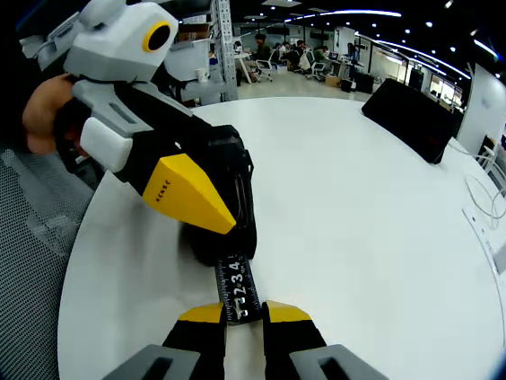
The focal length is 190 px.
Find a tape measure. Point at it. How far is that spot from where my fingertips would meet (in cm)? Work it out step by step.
Where the fingertips would meet: pixel (244, 300), depth ~ 12.5 cm
Tape measure: pixel (236, 287), depth ~ 11.7 cm
Ahead = object depth - fingertip depth = 11.7 - 12.5 = -0.8 cm
Right of the fingertips ~ -0.5 cm
Down from the fingertips ~ -1.4 cm
Distance = sqrt(ahead**2 + right**2 + down**2) = sqrt((-0.8)**2 + (-0.5)**2 + (-1.4)**2) = 1.7 cm
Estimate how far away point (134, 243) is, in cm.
16.4
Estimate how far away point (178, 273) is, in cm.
14.1
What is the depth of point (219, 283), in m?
0.125
